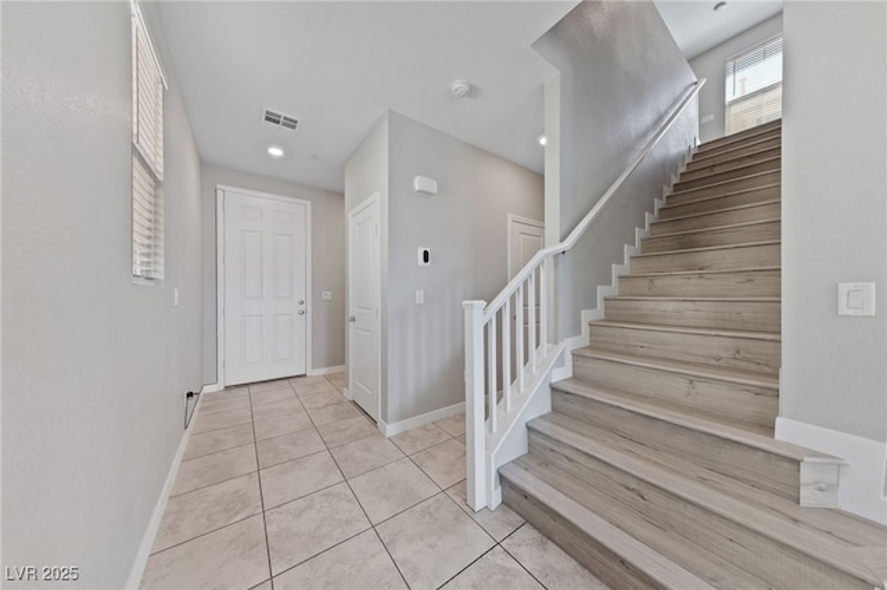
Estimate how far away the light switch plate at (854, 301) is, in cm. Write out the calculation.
Edges: (837, 299), (875, 299)
Real size: about 13.5 cm
Apparent size = 875 - 837 = 38 px
Focal length: about 310 px
Distance from the camera = focal length * real size / apparent size = 310 * 13.5 / 38 = 110.1 cm
